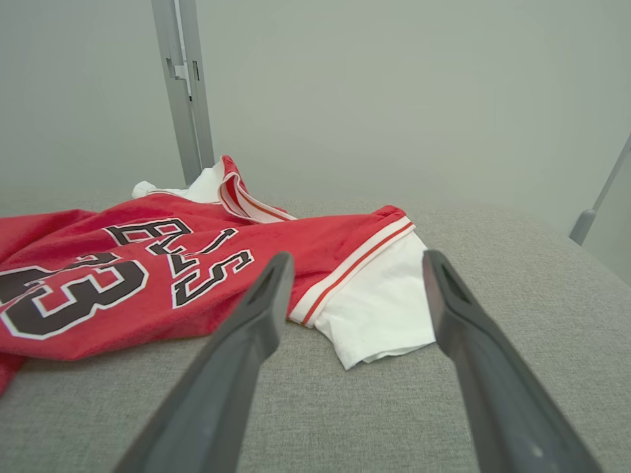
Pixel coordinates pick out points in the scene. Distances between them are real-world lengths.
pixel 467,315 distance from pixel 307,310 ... 6.9in
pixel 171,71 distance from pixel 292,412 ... 26.9in
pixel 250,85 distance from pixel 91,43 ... 12.0in
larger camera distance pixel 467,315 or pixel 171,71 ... pixel 171,71
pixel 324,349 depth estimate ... 9.1in
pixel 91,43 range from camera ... 25.0in
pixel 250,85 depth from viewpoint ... 26.1in
